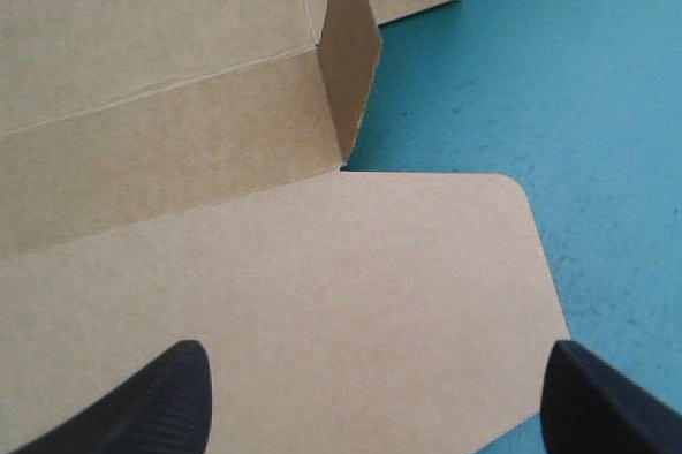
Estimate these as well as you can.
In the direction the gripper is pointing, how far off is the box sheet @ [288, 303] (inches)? About 8.0 in.
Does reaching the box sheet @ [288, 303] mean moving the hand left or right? Left.
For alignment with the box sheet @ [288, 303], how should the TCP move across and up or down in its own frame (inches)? Left 2.0 in / down 3.5 in.
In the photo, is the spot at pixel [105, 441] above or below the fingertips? Below.
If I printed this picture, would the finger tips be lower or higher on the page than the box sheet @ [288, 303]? Lower.
